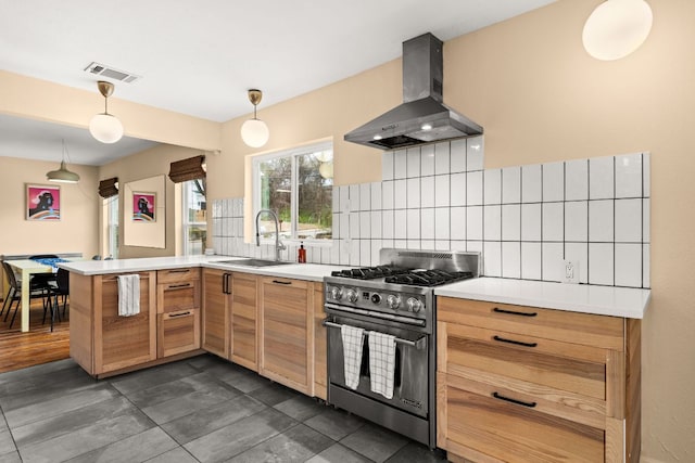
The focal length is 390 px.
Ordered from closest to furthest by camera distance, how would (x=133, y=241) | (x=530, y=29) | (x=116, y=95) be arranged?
(x=530, y=29)
(x=116, y=95)
(x=133, y=241)

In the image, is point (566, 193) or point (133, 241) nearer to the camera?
point (566, 193)

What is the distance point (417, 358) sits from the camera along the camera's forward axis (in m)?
1.94

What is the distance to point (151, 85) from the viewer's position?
3227mm

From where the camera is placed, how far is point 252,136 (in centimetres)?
321

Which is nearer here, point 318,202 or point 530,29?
point 530,29

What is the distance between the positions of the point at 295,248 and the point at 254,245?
0.62m

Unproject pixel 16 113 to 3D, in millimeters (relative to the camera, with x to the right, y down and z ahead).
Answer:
(-2565, -918, 3008)

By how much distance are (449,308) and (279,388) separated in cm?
153

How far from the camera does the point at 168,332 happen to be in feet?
10.6

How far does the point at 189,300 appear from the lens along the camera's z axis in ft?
11.0

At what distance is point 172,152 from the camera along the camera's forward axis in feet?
17.0

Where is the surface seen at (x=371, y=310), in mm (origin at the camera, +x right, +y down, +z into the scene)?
(133, 432, 2113)

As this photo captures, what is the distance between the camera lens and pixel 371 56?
2701mm

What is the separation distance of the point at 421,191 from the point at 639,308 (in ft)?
4.74

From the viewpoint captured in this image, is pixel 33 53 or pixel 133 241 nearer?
pixel 33 53

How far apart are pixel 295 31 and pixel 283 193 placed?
5.51 ft

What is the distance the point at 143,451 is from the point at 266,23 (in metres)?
2.43

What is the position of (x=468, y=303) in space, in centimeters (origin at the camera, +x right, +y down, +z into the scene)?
(55, 33, 177)

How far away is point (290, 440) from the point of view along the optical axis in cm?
207

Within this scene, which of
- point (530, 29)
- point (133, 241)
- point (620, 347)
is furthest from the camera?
point (133, 241)

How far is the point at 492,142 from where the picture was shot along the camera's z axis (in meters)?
2.28

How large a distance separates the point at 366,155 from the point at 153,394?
2262 millimetres
